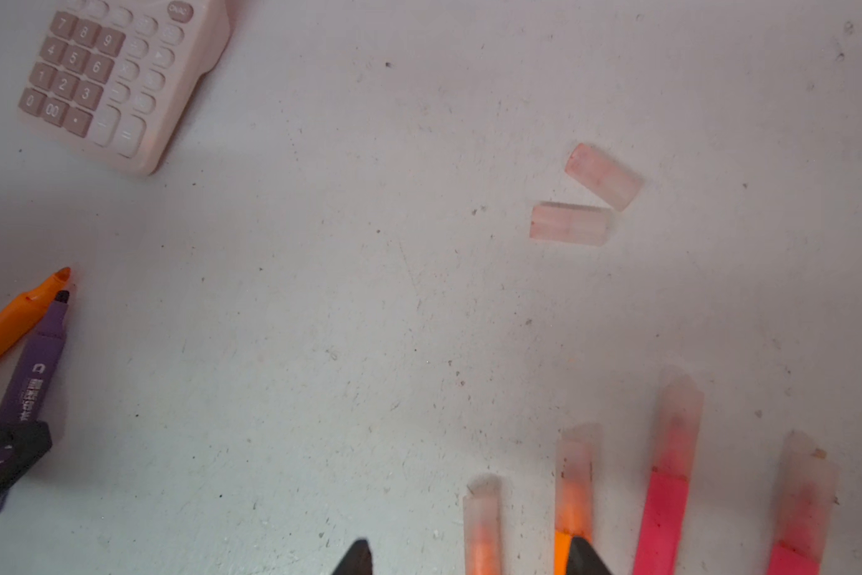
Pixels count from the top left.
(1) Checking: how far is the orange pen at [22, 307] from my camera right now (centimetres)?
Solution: It's 24.3 centimetres away.
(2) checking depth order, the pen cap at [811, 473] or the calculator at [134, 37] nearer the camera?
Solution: That would be the pen cap.
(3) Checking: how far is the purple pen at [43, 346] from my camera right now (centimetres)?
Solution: The purple pen at [43, 346] sits about 23.8 centimetres away.
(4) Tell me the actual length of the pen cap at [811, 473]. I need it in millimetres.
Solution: I'd put the pen cap at [811, 473] at 43 millimetres.
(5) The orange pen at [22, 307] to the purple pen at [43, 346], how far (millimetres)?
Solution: Close to 28 millimetres.
